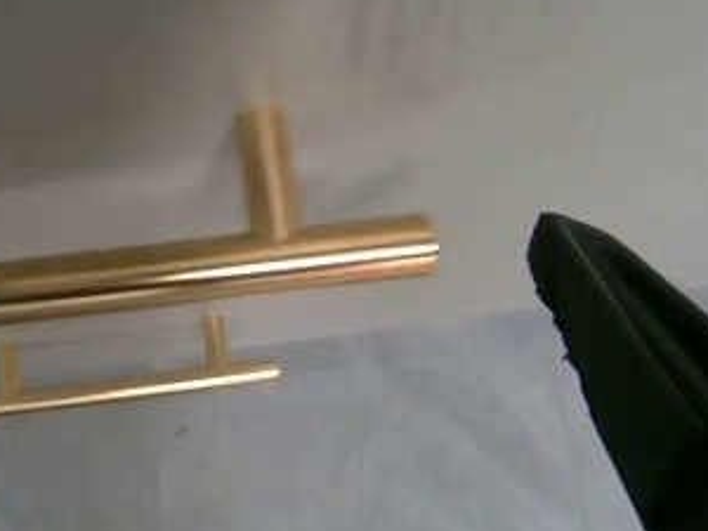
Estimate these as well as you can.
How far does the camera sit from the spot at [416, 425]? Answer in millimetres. Around 578 millimetres.
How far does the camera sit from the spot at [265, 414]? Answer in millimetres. Around 554 millimetres.
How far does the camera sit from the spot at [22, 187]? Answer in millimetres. Around 170 millimetres.
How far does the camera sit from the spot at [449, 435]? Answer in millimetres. Around 582 millimetres.
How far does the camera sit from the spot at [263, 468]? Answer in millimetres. Around 546 millimetres.
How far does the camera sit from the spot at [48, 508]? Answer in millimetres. Around 507 millimetres.
